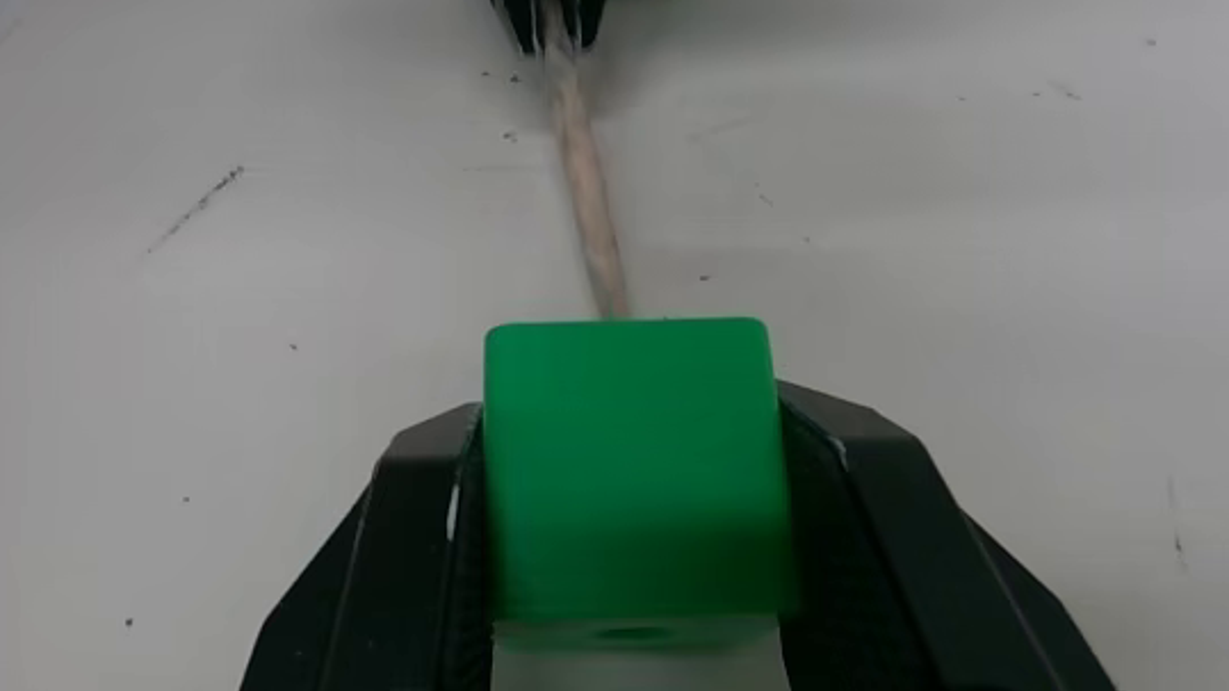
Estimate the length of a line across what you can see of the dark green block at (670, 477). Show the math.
Physical size ≈ 2.6 cm
Opposite edges: (488, 490), (786, 469)
Size in the image = sqrt((786 - 488)^2 + (490 - 469)^2) = 299 px
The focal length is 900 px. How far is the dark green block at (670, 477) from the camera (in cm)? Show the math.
Depth = focal length * physical size / size in the image = 900 * 2.6 / 299 = 7.8 cm
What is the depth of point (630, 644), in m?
0.089
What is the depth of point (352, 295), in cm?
11.8
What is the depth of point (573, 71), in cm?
12.8
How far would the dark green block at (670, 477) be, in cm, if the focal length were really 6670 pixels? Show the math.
Depth = focal length * physical size / size in the image = 6670 * 2.6 / 299 = 58.0 cm
